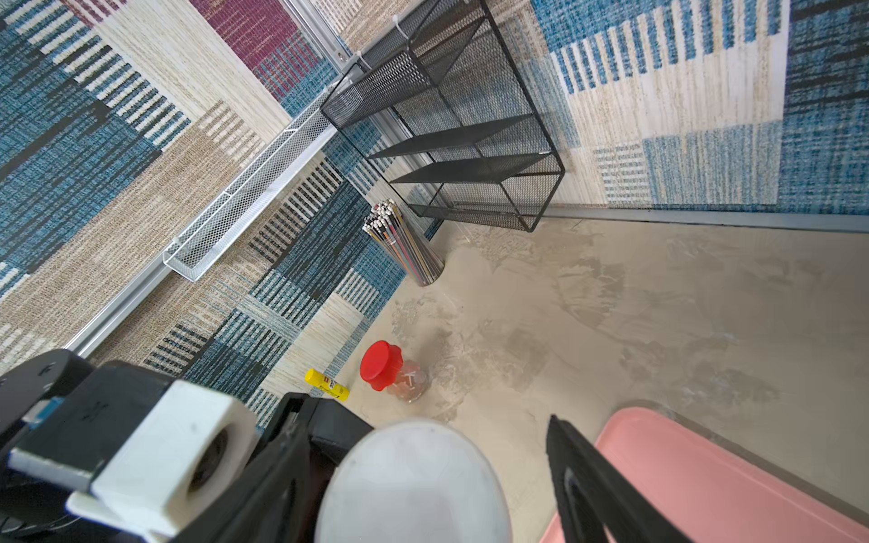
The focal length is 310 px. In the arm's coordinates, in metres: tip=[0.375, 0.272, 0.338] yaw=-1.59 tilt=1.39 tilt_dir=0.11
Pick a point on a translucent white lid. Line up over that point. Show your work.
Translucent white lid: pixel (413, 484)
Where the gripper would land: (431, 442)
Gap right in the picture: about -0.003 m
Gap up in the picture: about -0.012 m
Picture right, in the arm's axes = (cos(yaw), sin(yaw)) = (cos(-1.59), sin(-1.59)) = (-0.019, -1.000)
Picture up, in the arm's axes = (-sin(yaw), cos(yaw)) = (1.000, -0.019)
Move = gap right * picture right + gap up * picture up = -0.003 * (-0.019, -1.000) + (-0.012) * (1.000, -0.019) = (-0.012, 0.003) m
New position = tip + move = (0.375, 0.272) + (-0.012, 0.003) = (0.363, 0.275) m
Distance to move = sqrt((-0.012)^2 + 0.003^2) = 0.012 m
Lined up to begin with (within 0.02 m)? 0.012 < 0.02, so yes
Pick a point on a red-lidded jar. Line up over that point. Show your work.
Red-lidded jar: pixel (381, 367)
Where the gripper would land: (431, 442)
Gap right in the picture: about -0.239 m
Gap up in the picture: about 0.231 m
Picture right, in the arm's axes = (cos(yaw), sin(yaw)) = (cos(-1.59), sin(-1.59)) = (-0.019, -1.000)
Picture up, in the arm's axes = (-sin(yaw), cos(yaw)) = (1.000, -0.019)
Move = gap right * picture right + gap up * picture up = -0.239 * (-0.019, -1.000) + 0.231 * (1.000, -0.019) = (0.236, 0.235) m
New position = tip + move = (0.375, 0.272) + (0.236, 0.235) = (0.611, 0.507) m
Distance to move = sqrt(0.236^2 + 0.235^2) = 0.333 m
Lined up to begin with (within 0.02 m)? 0.333 >= 0.02, so no
